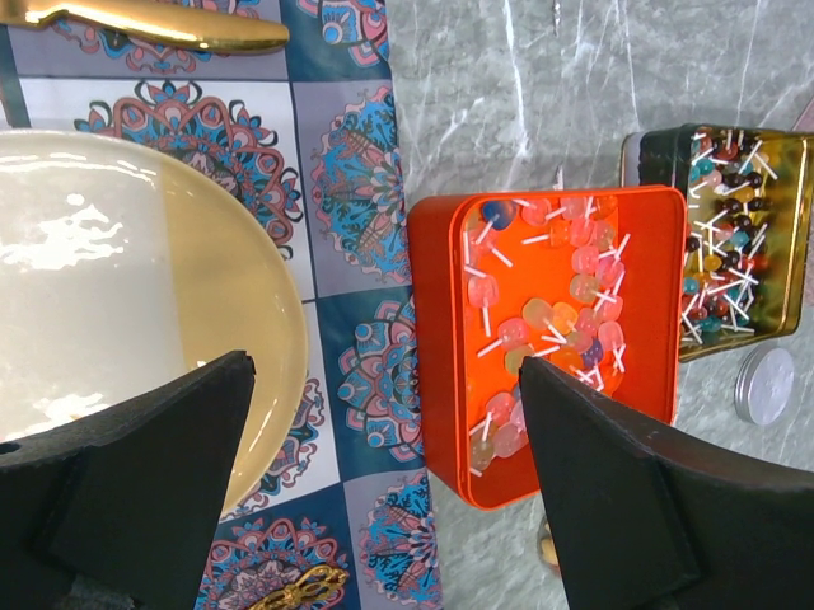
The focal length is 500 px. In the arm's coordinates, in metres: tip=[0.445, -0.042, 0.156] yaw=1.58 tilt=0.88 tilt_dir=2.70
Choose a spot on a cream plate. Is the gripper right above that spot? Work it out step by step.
Cream plate: pixel (140, 273)
Spot straight below the gripper: (282, 315)
Offset right in the picture ~ -0.066 m
Offset up in the picture ~ 0.024 m
Picture right, in the arm's axes = (cos(yaw), sin(yaw)) = (cos(1.58), sin(1.58)) = (-0.009, 1.000)
Picture up, in the arm's axes = (-sin(yaw), cos(yaw)) = (-1.000, -0.009)
Move = offset right * picture right + offset up * picture up = -0.066 * (-0.009, 1.000) + 0.024 * (-1.000, -0.009) = (-0.023, -0.066) m
Goal = tip + move = (0.445, -0.042) + (-0.023, -0.066) = (0.422, -0.108) m
Distance to move = sqrt((-0.023)**2 + (-0.066)**2) = 0.070 m
Lined up (within 0.02 m)? 0.070 >= 0.02, so no
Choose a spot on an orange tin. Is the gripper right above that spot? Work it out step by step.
Orange tin: pixel (459, 380)
Spot straight below the gripper: (282, 315)
Offset right in the picture ~ 0.087 m
Offset up in the picture ~ -0.036 m
Picture right, in the arm's axes = (cos(yaw), sin(yaw)) = (cos(1.58), sin(1.58)) = (-0.009, 1.000)
Picture up, in the arm's axes = (-sin(yaw), cos(yaw)) = (-1.000, -0.009)
Move = offset right * picture right + offset up * picture up = 0.087 * (-0.009, 1.000) + (-0.036) * (-1.000, -0.009) = (0.035, 0.087) m
Goal = tip + move = (0.445, -0.042) + (0.035, 0.087) = (0.480, 0.045) m
Distance to move = sqrt(0.035**2 + 0.087**2) = 0.094 m
Lined up (within 0.02 m)? 0.094 >= 0.02, so no
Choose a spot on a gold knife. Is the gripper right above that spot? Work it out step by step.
Gold knife: pixel (168, 24)
Spot straight below the gripper: (282, 315)
Offset right in the picture ~ -0.050 m
Offset up in the picture ~ 0.136 m
Picture right, in the arm's axes = (cos(yaw), sin(yaw)) = (cos(1.58), sin(1.58)) = (-0.009, 1.000)
Picture up, in the arm's axes = (-sin(yaw), cos(yaw)) = (-1.000, -0.009)
Move = offset right * picture right + offset up * picture up = -0.050 * (-0.009, 1.000) + 0.136 * (-1.000, -0.009) = (-0.136, -0.051) m
Goal = tip + move = (0.445, -0.042) + (-0.136, -0.051) = (0.309, -0.093) m
Distance to move = sqrt((-0.136)**2 + (-0.051)**2) = 0.145 m
Lined up (within 0.02 m)? 0.145 >= 0.02, so no
